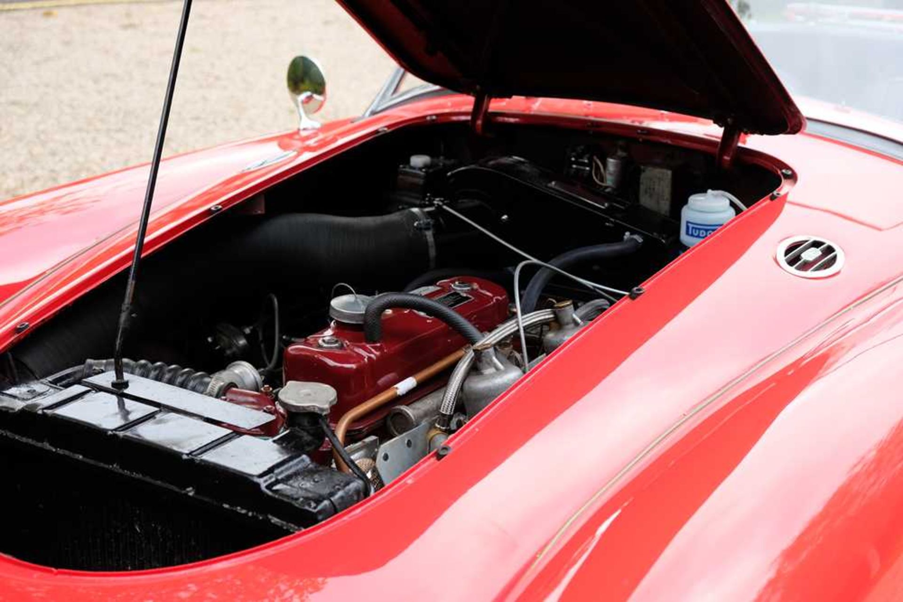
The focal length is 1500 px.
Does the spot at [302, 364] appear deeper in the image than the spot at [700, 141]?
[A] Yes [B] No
B
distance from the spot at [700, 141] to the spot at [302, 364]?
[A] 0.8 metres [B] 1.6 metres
A
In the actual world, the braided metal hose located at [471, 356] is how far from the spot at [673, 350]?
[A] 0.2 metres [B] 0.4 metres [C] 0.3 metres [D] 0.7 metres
C
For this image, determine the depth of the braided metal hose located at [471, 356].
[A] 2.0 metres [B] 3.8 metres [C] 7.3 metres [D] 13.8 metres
A
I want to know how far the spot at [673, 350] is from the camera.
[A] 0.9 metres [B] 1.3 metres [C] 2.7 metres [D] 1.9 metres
D
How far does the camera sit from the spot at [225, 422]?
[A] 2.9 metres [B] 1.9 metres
B
